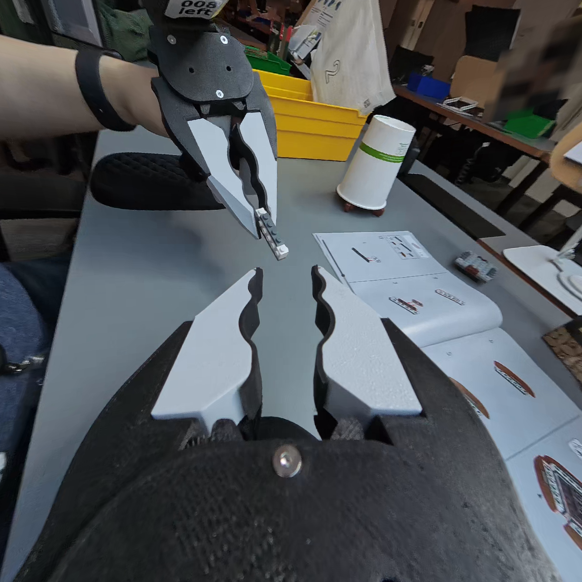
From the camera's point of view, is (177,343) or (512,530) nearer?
(512,530)

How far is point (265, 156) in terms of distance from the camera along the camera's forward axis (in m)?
0.216

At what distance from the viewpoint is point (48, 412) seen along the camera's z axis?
0.497 ft

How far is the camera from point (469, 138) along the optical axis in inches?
60.79

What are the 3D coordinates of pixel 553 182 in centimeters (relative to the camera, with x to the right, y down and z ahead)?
(357.7, -147.5, 333.3)

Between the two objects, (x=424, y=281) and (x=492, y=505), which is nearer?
(x=492, y=505)

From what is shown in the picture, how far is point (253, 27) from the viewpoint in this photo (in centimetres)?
399.8

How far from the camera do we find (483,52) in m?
1.491

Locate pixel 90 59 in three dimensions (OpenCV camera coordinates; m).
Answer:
(-0.179, -0.206, 0.218)

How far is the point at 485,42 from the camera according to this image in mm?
1446

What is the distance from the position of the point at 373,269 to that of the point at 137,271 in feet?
0.887

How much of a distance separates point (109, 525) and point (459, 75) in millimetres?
2524

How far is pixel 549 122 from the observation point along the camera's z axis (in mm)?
1422

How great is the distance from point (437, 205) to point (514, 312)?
27.5cm

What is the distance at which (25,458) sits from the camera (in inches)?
6.78

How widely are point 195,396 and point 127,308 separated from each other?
7.24 inches

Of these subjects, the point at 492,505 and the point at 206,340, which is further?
the point at 206,340
